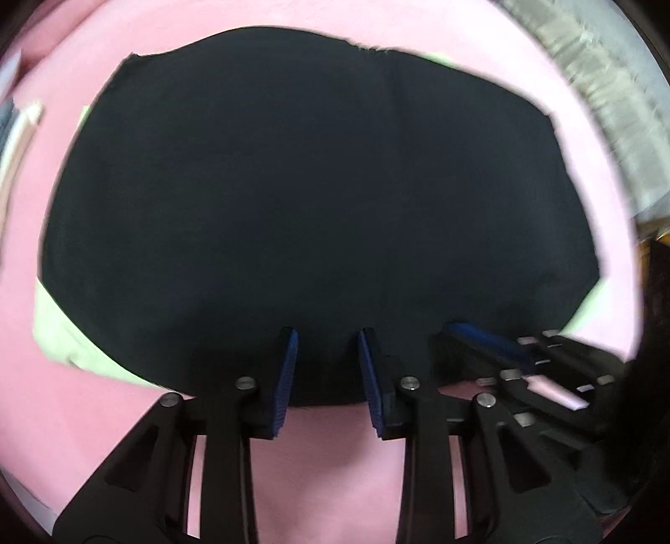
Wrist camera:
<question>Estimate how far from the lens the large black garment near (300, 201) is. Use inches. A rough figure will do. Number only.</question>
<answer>5</answer>
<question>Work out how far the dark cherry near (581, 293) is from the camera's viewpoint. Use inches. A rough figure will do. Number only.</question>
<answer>Can't see any dark cherry</answer>
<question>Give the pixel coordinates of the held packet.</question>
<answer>No held packet visible</answer>
